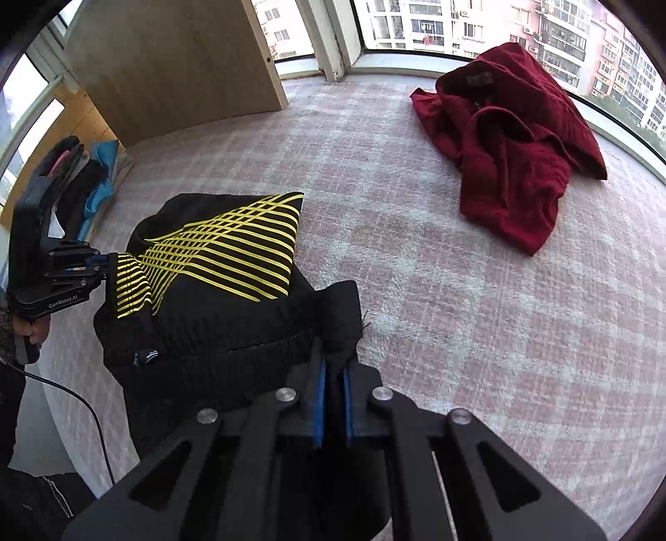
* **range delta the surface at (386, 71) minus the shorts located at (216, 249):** 9.2 cm
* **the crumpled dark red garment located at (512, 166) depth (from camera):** 13.5 cm
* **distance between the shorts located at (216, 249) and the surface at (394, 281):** 11.6 cm
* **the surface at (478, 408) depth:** 11.3 cm
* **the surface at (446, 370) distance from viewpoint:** 12.6 cm
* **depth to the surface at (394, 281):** 15.2 cm
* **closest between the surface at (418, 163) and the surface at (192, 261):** The surface at (192, 261)
